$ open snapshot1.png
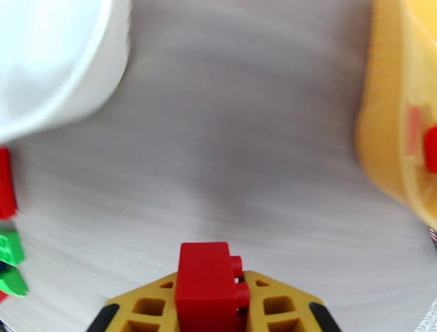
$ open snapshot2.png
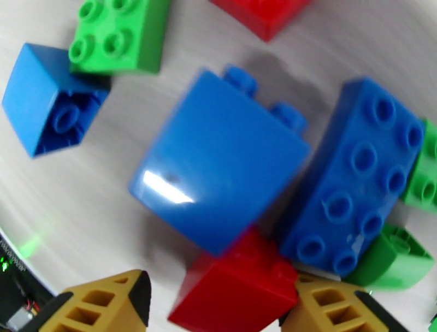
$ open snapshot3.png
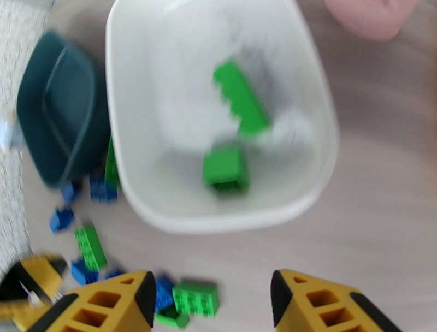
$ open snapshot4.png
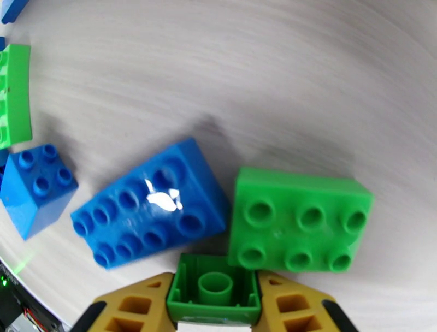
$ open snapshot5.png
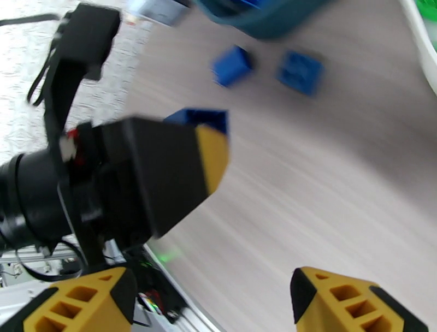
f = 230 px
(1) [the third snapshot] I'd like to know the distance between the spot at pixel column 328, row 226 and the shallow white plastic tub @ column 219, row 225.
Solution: Just about 106 mm.
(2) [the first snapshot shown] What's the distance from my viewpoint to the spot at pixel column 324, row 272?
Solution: The spot at pixel column 324, row 272 sits about 157 mm away.
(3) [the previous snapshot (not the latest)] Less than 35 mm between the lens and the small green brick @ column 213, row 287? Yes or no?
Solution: no
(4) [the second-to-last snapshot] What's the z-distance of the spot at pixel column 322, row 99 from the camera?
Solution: That's 75 mm.
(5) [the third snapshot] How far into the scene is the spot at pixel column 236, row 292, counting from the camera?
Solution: Maybe 222 mm.
